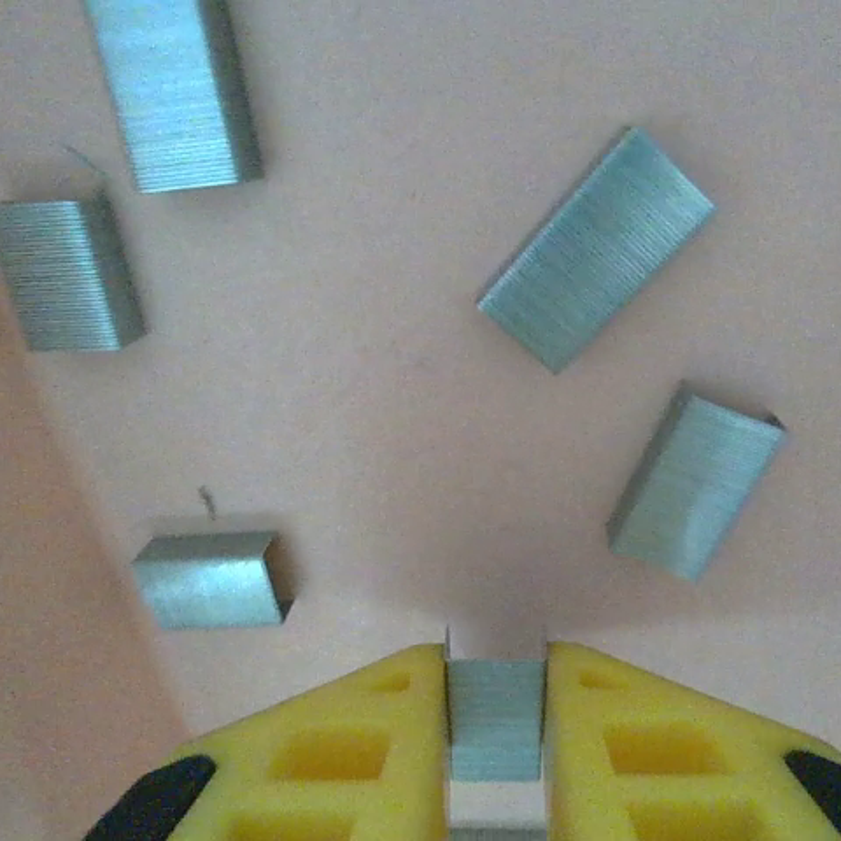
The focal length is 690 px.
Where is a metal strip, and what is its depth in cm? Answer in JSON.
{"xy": [636, 209], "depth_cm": 7.2}
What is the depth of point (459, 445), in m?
0.092
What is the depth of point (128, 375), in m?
0.091
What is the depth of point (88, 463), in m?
0.097
